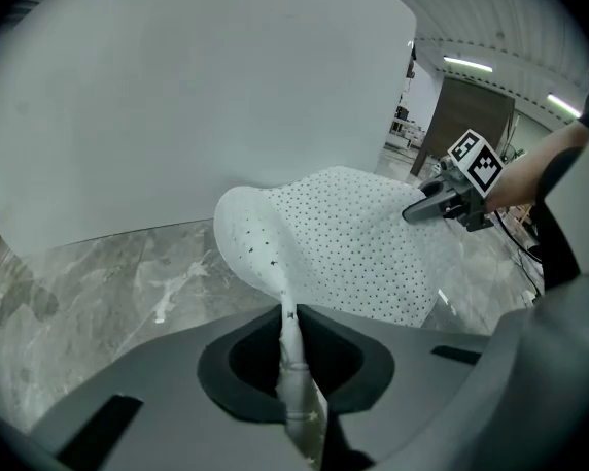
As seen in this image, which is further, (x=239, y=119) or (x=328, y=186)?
(x=328, y=186)

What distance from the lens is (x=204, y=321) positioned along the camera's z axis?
0.609 ft

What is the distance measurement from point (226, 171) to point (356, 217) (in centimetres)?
27.0

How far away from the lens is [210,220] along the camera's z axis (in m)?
0.335

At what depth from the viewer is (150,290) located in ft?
0.640

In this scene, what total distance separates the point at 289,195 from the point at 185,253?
24.6cm

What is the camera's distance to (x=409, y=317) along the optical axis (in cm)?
18.0

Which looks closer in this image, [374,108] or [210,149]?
[210,149]

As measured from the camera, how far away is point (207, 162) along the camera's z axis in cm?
24.9

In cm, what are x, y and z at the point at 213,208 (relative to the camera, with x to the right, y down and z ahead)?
(-18.2, -6.0, 32.3)

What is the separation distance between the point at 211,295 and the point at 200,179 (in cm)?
21.7

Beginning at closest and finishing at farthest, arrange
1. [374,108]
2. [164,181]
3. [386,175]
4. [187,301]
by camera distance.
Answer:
[187,301]
[164,181]
[374,108]
[386,175]

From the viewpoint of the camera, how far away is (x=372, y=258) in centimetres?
25.4

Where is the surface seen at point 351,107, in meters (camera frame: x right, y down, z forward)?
(0.125, -0.272, 0.264)

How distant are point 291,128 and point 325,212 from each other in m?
0.180

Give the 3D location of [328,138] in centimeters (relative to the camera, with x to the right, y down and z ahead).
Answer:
(7.7, -21.3, 30.4)

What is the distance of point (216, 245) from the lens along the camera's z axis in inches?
11.23

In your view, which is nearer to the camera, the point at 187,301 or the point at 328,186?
the point at 187,301

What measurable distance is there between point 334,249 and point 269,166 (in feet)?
0.699

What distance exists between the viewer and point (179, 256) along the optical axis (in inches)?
9.96

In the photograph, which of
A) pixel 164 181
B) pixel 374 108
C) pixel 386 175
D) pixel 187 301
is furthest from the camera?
pixel 386 175

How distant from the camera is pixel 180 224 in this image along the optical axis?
0.309 meters

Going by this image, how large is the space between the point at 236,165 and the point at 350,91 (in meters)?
0.281
